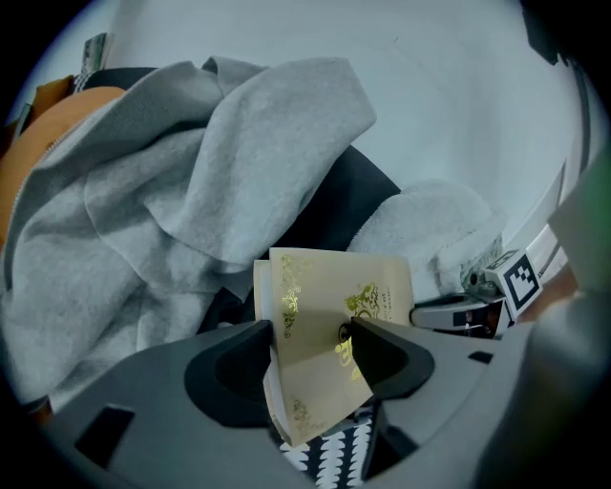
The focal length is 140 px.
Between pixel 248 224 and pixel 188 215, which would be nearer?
pixel 188 215

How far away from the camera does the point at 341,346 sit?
0.095 m

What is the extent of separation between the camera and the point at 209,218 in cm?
10.3

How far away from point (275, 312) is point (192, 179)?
0.113 meters

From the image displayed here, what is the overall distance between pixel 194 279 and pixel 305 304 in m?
0.102

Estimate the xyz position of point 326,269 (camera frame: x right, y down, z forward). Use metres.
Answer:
(0.014, 0.017, 0.102)

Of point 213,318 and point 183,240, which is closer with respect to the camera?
point 183,240

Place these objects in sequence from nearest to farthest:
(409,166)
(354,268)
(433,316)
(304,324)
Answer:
(304,324) → (354,268) → (433,316) → (409,166)

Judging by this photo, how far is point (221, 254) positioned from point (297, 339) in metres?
0.096

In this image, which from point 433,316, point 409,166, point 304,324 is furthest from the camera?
point 409,166

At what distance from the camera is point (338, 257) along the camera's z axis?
0.351 ft

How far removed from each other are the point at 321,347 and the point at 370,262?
7.9 centimetres

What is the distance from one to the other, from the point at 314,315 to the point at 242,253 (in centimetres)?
8.2

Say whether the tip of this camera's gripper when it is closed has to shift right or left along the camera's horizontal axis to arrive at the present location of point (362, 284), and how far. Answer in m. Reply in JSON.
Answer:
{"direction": "right", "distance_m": 0.037}

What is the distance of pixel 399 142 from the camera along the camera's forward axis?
288mm

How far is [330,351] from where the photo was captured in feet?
0.303

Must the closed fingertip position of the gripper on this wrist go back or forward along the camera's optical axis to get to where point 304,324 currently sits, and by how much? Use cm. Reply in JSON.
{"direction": "back", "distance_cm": 2.1}

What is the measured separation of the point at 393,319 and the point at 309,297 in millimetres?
95

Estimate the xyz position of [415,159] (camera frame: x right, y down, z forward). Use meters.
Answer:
(0.299, -0.243, 0.305)

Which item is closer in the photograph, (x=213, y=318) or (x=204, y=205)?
(x=204, y=205)

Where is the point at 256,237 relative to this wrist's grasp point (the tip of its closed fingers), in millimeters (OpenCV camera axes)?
(-53, -62, 13)

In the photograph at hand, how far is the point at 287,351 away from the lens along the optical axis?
0.262 ft

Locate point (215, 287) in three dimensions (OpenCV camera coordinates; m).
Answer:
(-0.101, 0.044, 0.139)

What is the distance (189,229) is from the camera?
95 millimetres

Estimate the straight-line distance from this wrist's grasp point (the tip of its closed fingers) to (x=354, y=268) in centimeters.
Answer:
4.6

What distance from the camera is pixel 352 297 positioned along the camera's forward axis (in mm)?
106

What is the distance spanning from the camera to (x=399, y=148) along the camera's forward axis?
0.296m
